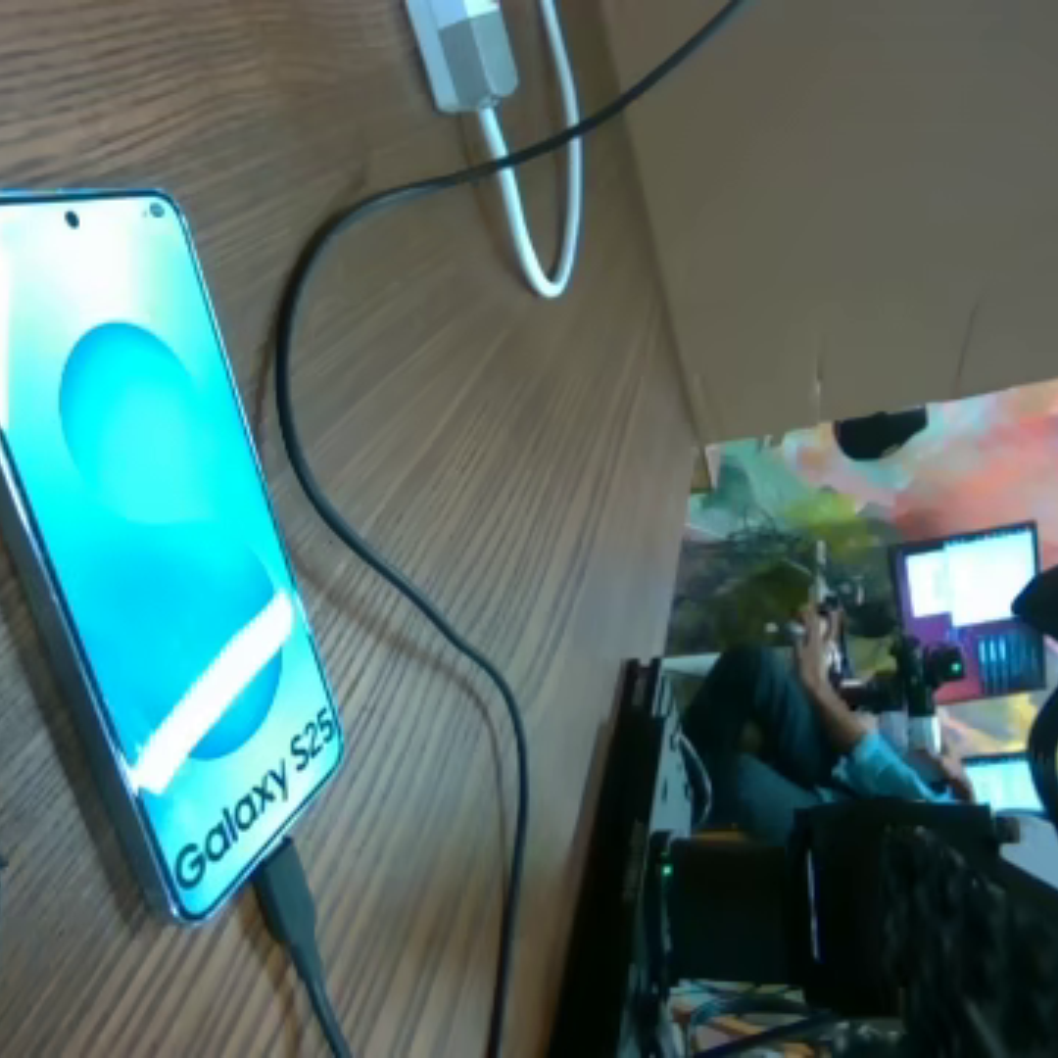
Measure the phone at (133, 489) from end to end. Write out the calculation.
True size ≈ 14.4 cm
Endpoints: (26, 194), (265, 854)
Size in the image = sqrt((265 - 26)^2 + (854 - 194)^2) = 702 px
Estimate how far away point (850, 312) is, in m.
0.798
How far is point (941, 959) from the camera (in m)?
0.089
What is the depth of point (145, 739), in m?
0.185
